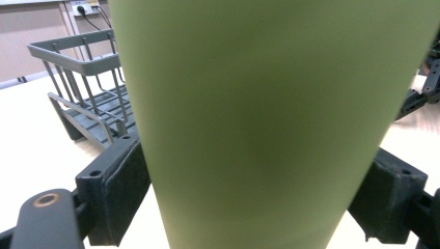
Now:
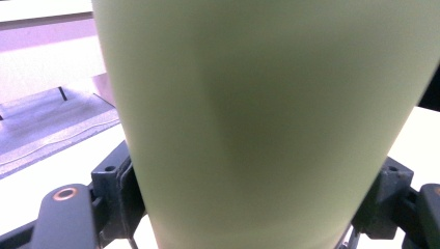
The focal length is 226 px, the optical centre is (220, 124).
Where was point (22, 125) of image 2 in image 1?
out of view
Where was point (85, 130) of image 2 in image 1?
hidden
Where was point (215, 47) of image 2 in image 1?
out of view
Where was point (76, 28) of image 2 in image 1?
[39, 17]
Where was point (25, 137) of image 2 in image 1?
out of view
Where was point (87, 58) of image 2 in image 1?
hidden
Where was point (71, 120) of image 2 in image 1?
hidden
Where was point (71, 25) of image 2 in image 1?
[33, 14]
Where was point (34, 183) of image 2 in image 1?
[1, 97]
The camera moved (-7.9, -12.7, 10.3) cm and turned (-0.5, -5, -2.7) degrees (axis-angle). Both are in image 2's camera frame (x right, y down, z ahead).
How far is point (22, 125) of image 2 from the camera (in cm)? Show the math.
In image 1: out of view, so can't triangulate
Depth by eye ≈ 152.7 cm
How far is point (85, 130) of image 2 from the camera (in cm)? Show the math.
In image 1: hidden, so can't triangulate
Depth by eye ≈ 147.0 cm
